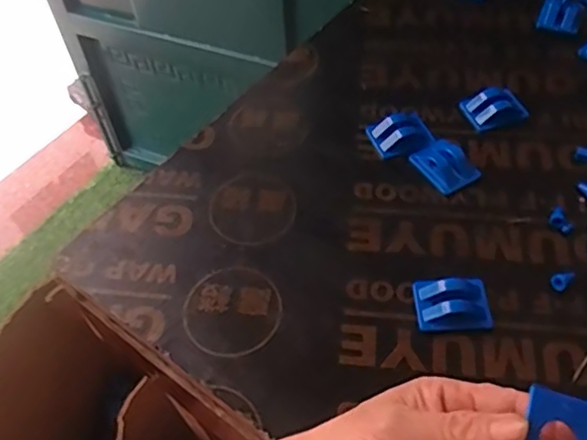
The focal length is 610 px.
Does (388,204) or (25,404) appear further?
(25,404)

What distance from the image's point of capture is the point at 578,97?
48.7 centimetres

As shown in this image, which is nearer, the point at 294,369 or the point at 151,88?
the point at 294,369

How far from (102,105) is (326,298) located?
1167 millimetres

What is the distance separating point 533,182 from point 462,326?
5.39 inches

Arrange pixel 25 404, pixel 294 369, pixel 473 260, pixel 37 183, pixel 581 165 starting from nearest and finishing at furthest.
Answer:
pixel 294 369, pixel 473 260, pixel 581 165, pixel 25 404, pixel 37 183

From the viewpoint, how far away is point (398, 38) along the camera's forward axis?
0.537 m

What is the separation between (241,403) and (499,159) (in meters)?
0.261

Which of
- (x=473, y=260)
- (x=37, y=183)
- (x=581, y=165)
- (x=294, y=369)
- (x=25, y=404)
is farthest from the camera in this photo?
(x=37, y=183)

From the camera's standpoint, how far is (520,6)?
56.1cm

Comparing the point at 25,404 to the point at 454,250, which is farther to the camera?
the point at 25,404

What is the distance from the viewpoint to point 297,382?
35.6 centimetres

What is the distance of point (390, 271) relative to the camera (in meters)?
0.399

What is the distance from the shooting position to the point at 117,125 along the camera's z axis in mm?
1457

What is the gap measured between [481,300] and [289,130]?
0.200 metres

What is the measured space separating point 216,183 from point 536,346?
0.795ft

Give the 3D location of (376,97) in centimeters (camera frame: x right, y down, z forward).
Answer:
(6.8, -10.0, 49.5)

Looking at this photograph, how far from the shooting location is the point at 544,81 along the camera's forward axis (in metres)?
0.505

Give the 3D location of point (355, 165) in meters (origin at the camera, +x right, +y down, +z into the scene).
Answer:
(0.047, -0.041, 0.456)

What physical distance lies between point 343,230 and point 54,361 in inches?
23.15

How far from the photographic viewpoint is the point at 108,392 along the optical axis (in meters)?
0.863

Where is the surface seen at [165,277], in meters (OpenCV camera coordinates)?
(-0.085, 0.038, 0.404)

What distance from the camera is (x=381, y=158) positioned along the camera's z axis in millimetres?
459
